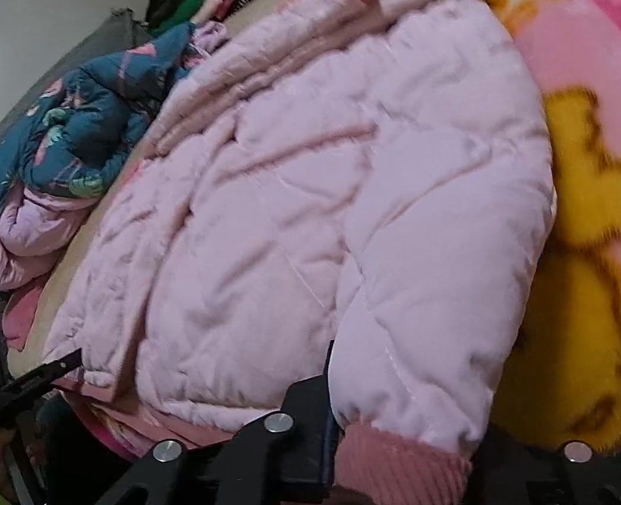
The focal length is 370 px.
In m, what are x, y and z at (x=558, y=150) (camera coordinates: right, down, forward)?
(0.119, -0.052, 0.144)

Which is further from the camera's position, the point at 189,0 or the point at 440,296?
the point at 189,0

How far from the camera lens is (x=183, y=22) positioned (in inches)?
73.34

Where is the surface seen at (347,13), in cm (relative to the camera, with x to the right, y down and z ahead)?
(2.6, -23.1, 29.7)

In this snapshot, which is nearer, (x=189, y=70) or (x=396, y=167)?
(x=396, y=167)

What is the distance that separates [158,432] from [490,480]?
241 millimetres

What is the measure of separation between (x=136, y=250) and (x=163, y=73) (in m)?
0.86

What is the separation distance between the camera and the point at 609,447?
7.5 centimetres

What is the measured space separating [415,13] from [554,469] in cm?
34.6

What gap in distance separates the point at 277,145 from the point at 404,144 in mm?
121

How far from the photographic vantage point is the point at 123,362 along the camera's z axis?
0.25 m

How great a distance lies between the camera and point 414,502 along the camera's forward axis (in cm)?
5.8

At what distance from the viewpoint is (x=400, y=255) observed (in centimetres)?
10.2

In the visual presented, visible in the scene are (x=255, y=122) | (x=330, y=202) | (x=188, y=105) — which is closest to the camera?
(x=330, y=202)

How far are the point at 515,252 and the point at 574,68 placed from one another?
0.17 metres

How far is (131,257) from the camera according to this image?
0.31m

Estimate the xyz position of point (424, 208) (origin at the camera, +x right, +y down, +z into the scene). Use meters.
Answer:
(0.036, -0.014, 0.111)

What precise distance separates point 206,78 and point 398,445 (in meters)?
0.46

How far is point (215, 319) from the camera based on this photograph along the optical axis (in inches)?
6.96

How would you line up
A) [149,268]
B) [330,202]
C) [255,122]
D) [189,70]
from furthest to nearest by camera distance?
[189,70]
[255,122]
[149,268]
[330,202]

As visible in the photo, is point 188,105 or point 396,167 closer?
point 396,167

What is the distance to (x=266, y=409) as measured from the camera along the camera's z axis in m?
0.15

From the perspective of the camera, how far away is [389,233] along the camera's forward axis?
0.371 ft
